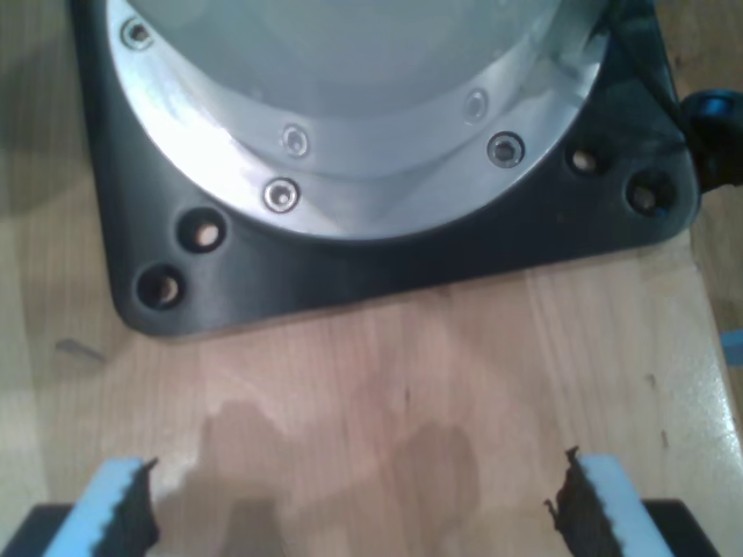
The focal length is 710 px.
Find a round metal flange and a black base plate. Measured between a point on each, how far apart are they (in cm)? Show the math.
Round metal flange: pixel (369, 188), depth ≈ 14.7 cm
Black base plate: pixel (563, 214), depth ≈ 17.4 cm
Difference across the image ≈ 4.8 cm
Depth difference = 17.4 - 14.7 = 2.7 cm
Distance = √(difference across the image² + depth difference²) = √(4.8² + 2.7²) = 5.5 cm
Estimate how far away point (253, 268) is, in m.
0.18
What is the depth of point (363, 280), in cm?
17.3
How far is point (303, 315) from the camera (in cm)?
17.9
